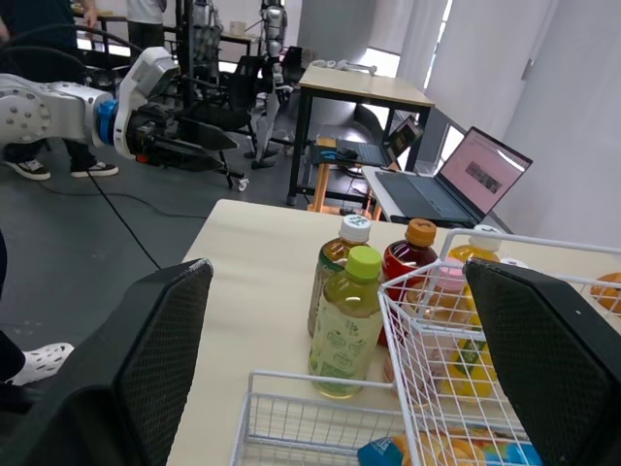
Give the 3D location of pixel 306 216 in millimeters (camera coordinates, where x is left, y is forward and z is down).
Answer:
(11, 720, -36)

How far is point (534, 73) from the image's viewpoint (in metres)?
1.211

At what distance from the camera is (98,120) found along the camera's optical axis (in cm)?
39.6

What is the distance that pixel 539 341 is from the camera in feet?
0.238

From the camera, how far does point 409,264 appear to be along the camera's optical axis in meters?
0.393

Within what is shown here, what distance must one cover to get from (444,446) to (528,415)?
8.26 inches

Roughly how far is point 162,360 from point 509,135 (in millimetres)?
1472

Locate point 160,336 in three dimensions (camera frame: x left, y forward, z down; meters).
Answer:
(0.028, 0.069, 0.019)

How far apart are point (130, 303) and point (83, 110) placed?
1.322 ft

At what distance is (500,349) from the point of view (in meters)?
0.087

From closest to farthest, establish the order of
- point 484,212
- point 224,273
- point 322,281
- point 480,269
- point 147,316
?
1. point 147,316
2. point 480,269
3. point 322,281
4. point 224,273
5. point 484,212

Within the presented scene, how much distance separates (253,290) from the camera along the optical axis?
50.8cm

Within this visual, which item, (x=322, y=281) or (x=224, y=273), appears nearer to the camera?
(x=322, y=281)

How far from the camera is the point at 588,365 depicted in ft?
0.200

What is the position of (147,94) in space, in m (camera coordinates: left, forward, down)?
(0.166, 0.381, -0.142)

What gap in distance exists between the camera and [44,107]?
0.376 metres

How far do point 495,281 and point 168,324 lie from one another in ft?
0.242

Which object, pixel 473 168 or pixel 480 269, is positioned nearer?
pixel 480 269

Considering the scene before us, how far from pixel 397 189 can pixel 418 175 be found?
0.182m

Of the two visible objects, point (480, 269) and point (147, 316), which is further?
point (480, 269)

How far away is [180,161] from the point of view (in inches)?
15.51

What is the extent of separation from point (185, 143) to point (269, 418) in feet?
0.926

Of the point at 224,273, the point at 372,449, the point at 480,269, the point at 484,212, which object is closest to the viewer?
the point at 480,269
